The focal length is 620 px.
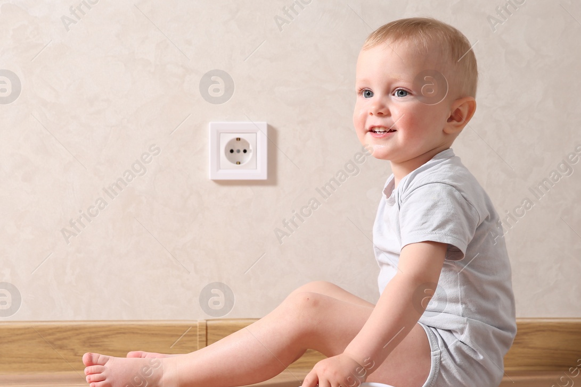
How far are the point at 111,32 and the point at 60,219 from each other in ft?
1.06

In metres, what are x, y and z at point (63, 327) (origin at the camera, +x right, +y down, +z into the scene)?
(-0.38, 0.22, 1.05)

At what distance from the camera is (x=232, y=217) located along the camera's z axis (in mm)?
1055

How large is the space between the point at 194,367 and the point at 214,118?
0.42 meters

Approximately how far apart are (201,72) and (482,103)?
48 cm

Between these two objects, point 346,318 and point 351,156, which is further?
point 351,156

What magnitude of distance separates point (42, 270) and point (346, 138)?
1.83ft

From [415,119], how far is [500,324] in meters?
0.30

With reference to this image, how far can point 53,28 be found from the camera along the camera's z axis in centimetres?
104

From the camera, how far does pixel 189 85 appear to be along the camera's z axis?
1.04 meters

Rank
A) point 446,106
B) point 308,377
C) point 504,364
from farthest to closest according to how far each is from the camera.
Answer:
point 504,364 > point 446,106 > point 308,377

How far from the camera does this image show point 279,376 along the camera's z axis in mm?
998

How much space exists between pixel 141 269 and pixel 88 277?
3.5 inches

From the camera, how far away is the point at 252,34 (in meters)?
1.04

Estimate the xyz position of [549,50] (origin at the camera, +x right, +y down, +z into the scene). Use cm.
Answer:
(44, -25, 104)

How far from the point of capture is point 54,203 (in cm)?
105

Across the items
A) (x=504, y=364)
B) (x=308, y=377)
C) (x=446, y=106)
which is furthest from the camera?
(x=504, y=364)

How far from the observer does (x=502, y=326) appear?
0.82 meters

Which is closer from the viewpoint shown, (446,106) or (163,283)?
(446,106)

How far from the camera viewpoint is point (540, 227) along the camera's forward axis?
1050 mm

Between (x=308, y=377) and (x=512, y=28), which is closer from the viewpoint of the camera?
(x=308, y=377)

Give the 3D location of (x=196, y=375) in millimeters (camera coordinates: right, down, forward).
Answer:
(-123, 239, 818)

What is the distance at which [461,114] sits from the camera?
83 centimetres
